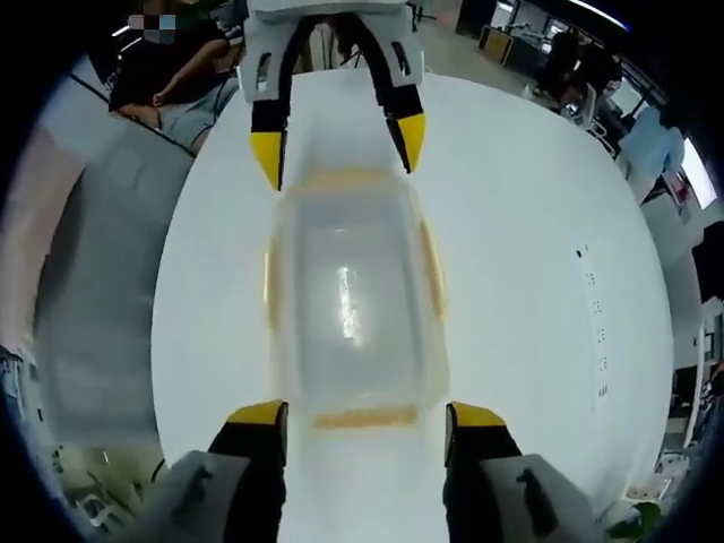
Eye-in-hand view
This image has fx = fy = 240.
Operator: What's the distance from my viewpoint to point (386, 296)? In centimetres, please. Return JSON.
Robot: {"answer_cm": 22.1}
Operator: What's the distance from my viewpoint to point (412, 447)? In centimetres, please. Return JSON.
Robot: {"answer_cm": 18.2}
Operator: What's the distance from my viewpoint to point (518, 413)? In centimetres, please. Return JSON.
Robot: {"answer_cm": 18.9}
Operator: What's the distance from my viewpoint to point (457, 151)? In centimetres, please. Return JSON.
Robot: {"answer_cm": 28.2}
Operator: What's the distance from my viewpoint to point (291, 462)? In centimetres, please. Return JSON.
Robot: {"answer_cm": 17.4}
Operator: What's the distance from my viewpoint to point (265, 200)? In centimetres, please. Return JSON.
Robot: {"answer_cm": 24.9}
